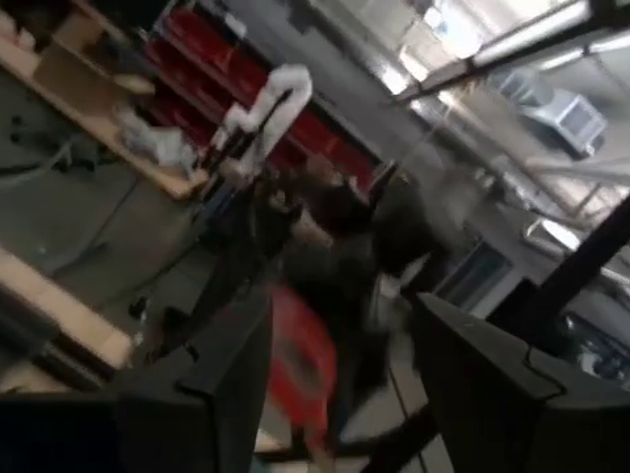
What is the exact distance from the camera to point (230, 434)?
69mm

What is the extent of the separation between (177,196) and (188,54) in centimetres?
259.0

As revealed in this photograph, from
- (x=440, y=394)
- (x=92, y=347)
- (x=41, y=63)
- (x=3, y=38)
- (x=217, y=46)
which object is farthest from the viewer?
(x=217, y=46)

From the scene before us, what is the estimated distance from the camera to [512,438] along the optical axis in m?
0.064

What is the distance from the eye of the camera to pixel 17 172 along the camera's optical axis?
2733 millimetres

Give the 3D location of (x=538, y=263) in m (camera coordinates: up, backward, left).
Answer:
(-0.316, -5.001, -2.623)

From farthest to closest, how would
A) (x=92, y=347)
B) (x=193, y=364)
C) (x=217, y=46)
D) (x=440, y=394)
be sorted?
(x=217, y=46) > (x=92, y=347) > (x=440, y=394) > (x=193, y=364)

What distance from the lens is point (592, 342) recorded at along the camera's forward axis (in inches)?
183.87

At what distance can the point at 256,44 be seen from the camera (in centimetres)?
428.2

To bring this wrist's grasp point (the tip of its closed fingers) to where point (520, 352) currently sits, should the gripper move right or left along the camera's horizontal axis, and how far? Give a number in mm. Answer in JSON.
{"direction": "right", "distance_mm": 26}

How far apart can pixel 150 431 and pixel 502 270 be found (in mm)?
5577

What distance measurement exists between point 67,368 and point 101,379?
0.177 ft

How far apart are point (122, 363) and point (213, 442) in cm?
77.4

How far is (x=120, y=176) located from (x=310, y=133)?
183.1cm

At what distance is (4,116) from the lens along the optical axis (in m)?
3.240

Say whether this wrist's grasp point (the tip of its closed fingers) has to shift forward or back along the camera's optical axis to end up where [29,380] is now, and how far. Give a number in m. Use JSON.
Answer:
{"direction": "forward", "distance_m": 0.482}

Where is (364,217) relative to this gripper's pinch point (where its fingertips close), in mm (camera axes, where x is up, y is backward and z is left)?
(39, -311, -40)

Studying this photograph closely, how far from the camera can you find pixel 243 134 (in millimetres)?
2294

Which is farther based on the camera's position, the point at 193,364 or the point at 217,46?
the point at 217,46

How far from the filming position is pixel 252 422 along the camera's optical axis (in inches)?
3.32

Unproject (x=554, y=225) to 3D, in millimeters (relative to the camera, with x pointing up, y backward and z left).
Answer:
(127, -4845, -2719)

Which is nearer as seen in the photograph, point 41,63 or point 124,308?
point 41,63

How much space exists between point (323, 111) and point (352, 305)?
439.4cm

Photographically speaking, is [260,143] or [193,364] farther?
[260,143]

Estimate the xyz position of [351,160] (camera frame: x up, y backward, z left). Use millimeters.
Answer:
(780, -4416, -370)

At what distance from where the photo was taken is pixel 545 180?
14.735 ft

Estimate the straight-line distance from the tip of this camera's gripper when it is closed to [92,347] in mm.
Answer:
743
